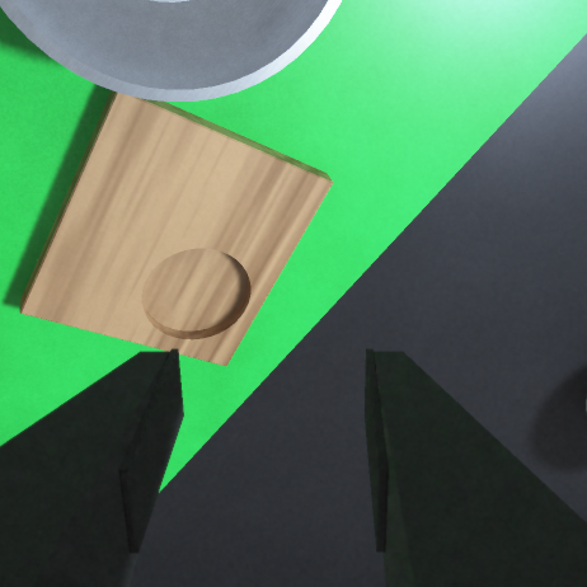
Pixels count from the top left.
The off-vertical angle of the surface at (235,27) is 39°.
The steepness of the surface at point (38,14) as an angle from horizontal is 67°.
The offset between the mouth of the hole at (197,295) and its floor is 5 mm.
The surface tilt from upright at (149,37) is 40°.
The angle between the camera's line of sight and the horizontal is 53°.
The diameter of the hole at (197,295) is 37 mm.
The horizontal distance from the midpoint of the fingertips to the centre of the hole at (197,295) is 49 mm.
